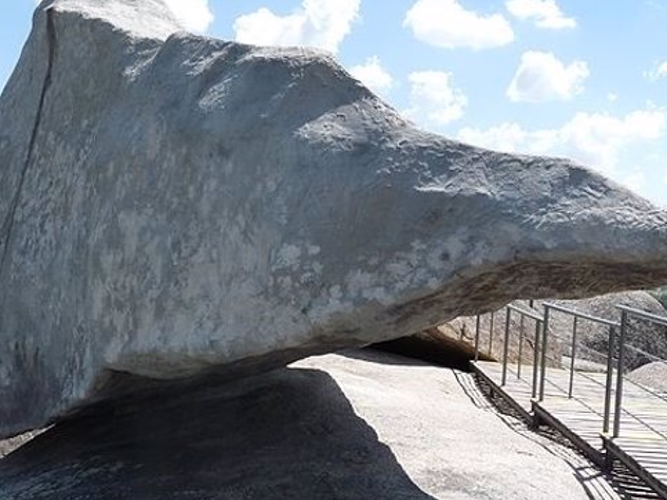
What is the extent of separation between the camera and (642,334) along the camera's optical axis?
1329 cm

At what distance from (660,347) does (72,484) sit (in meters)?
10.4

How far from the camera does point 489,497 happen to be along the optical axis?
499cm

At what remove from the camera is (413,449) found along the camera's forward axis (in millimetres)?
5590

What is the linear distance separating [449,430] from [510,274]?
3.14 meters

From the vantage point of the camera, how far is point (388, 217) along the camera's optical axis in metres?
3.54

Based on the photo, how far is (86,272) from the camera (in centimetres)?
477

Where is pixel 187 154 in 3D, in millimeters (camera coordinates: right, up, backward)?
(-688, 451, -4279)

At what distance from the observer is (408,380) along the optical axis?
28.5 ft

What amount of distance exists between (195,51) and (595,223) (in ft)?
7.64

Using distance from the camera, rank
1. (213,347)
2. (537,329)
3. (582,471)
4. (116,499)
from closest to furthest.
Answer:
(213,347) → (116,499) → (582,471) → (537,329)

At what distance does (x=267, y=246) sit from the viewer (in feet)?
12.5

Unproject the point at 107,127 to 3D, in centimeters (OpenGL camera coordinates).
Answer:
(-123, 66, -494)

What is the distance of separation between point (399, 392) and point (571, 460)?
164cm

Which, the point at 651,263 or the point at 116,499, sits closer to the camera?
the point at 651,263

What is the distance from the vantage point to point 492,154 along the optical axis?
3.60 m

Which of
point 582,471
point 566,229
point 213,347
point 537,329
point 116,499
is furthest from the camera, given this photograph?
point 537,329

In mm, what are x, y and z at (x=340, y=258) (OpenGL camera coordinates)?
(27, -35, -3593)

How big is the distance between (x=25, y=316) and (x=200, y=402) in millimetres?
1258

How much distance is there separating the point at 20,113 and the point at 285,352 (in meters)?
2.84

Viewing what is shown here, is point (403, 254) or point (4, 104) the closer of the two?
point (403, 254)

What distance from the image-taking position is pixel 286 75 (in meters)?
4.13

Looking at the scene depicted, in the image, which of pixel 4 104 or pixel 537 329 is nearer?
pixel 4 104
